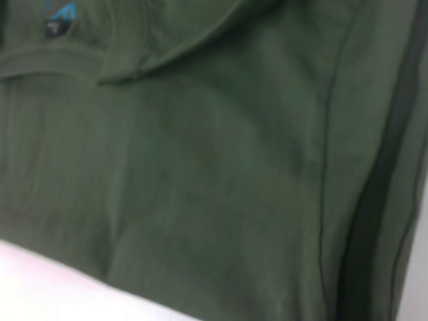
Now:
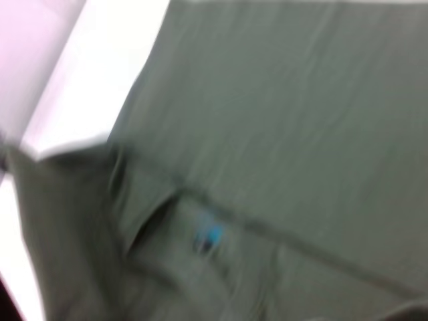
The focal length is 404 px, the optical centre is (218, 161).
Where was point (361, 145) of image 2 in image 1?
[167, 126]
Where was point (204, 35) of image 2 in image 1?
out of view
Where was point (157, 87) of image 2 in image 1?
out of view
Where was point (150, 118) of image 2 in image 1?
out of view
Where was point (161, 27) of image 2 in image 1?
out of view
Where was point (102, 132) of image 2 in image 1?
out of view
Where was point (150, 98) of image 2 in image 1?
out of view
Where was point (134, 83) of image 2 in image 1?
out of view
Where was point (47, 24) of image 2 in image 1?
out of view
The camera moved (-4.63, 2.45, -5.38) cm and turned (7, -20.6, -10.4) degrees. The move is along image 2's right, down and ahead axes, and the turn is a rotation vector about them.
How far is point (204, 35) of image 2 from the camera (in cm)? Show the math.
Same point in image 1: out of view, so can't triangulate
Depth by eye: about 50.0 cm
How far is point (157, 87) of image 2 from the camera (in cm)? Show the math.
Same point in image 1: out of view, so can't triangulate
Depth by eye: about 53.4 cm
